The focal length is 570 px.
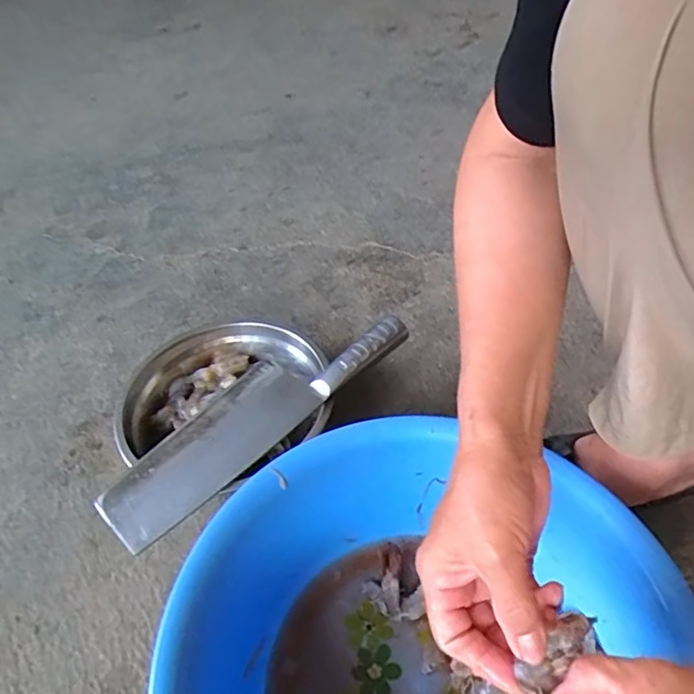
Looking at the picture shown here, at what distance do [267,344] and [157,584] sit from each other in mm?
263

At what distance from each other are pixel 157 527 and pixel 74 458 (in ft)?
0.643

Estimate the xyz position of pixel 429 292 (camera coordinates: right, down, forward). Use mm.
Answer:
(107, -71, 737)

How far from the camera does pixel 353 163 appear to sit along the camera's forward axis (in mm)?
973

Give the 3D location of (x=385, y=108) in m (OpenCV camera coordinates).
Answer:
(0.075, -0.465, 1.106)

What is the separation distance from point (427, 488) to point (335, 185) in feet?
1.968

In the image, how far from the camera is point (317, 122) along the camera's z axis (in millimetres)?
1079

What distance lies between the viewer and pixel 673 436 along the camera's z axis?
1.176 ft

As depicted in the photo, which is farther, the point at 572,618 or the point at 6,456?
the point at 6,456

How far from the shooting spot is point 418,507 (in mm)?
494

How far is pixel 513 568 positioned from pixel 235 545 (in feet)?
0.683

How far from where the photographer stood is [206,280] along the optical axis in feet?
2.568

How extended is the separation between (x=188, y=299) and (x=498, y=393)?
0.539 m

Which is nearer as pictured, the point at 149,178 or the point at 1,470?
the point at 1,470

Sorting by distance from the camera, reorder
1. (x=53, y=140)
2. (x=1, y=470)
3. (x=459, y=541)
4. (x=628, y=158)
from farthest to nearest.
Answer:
(x=53, y=140) → (x=1, y=470) → (x=459, y=541) → (x=628, y=158)

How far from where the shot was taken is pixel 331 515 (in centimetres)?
47.3

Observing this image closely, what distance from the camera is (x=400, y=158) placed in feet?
3.170

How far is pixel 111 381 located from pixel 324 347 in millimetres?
254

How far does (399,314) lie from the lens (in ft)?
2.332

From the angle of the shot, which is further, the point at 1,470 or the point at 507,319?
the point at 1,470

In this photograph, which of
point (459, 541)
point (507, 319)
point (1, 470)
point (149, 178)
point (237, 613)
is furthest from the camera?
point (149, 178)

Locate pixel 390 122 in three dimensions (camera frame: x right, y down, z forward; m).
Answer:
(0.082, -0.418, 1.056)

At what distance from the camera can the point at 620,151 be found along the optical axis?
220 millimetres
